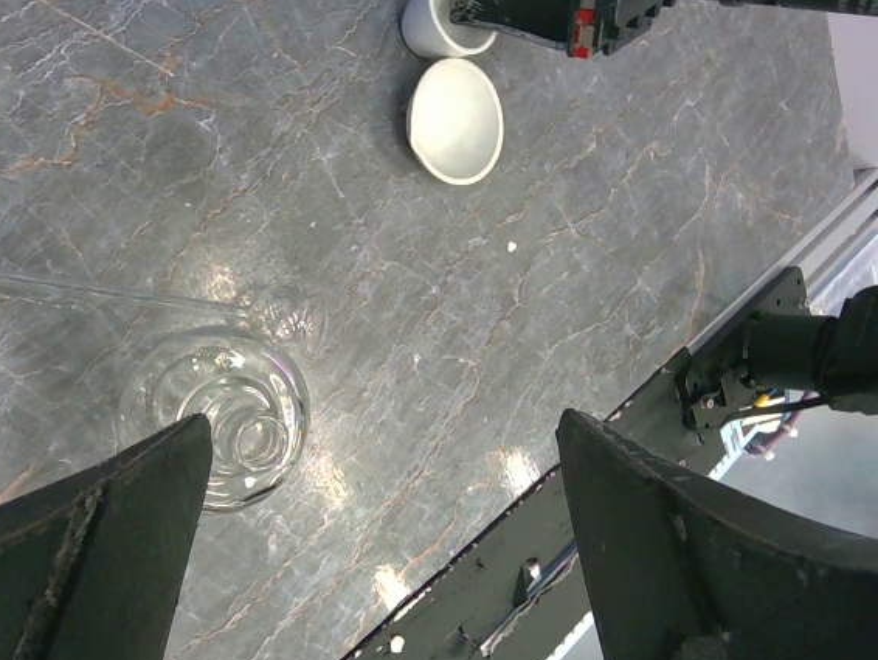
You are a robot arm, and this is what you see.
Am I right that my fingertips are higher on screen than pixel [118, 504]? Yes.
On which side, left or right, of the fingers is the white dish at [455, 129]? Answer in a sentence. Relative to the end effector, the white dish at [455, 129] falls on the right.
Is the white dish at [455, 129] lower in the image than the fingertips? No.
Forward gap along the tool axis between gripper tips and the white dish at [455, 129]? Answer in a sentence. The remaining forward travel before the fingers are even with the white dish at [455, 129] is 227 mm.
